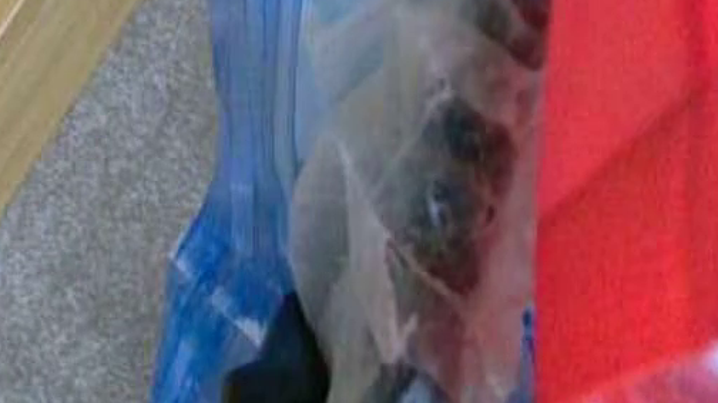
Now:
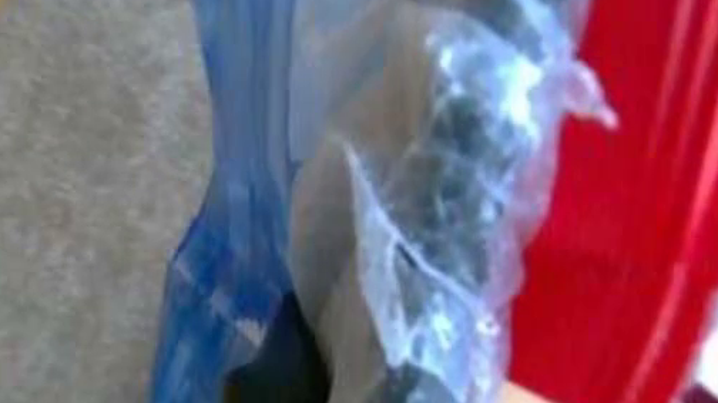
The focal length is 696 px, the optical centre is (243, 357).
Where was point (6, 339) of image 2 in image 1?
[124, 346]
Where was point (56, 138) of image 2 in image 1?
[187, 147]
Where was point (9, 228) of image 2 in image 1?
[134, 233]
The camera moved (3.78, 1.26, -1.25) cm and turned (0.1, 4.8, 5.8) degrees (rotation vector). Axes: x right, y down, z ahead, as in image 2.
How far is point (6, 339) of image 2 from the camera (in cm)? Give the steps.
In image 1: (124, 346)
Lens distortion: small
With the camera's turn undone = (124, 346) rotated by (-0.1, -4.8, -5.8) degrees = (63, 362)
Parallax in x = 63 - 6 = 57 px
Pixels from centre = 63 - 243 = -180 px
Depth = (focal length × move right - pixels from centre × move ahead) / parallax = (696 × 3.78 - (-180) × (-1.25)) / 57 = (2630.88 - 225) / 57 = 2405.88 / 57 = 42.2 cm
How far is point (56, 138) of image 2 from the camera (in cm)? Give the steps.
In image 1: (187, 147)
Lens distortion: small, but non-square pixels can throw off triangulation
Depth by eye ≈ 43.1 cm
